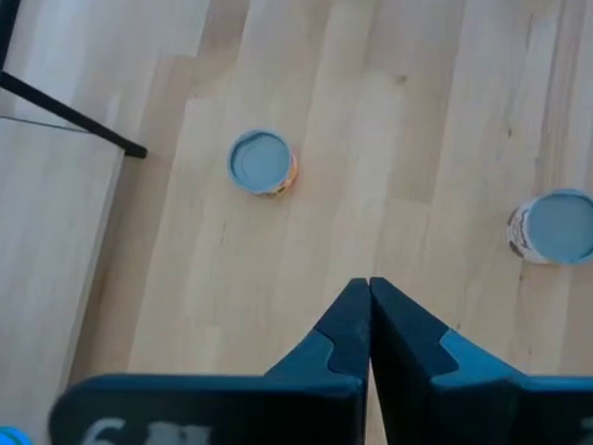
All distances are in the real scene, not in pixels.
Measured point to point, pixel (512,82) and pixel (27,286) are 530 millimetres apart.
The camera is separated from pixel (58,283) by 412 millimetres.
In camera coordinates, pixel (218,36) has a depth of 459 millimetres.
